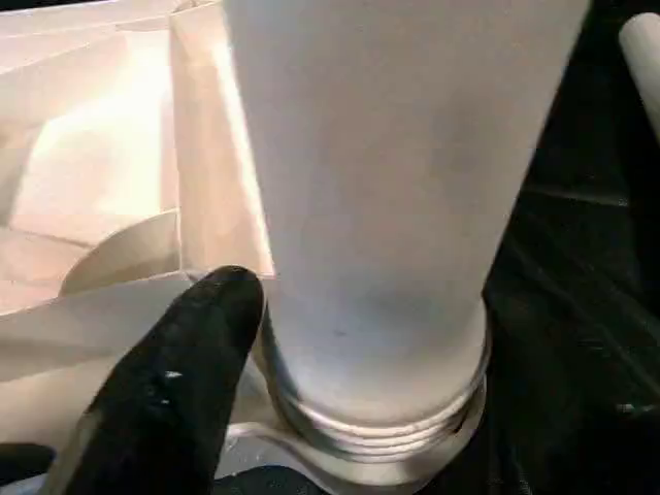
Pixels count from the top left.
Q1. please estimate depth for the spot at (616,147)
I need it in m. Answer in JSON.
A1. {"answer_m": 0.195}

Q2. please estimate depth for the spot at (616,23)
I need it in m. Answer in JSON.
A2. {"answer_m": 0.286}

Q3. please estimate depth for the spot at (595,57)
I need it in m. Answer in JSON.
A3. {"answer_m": 0.257}

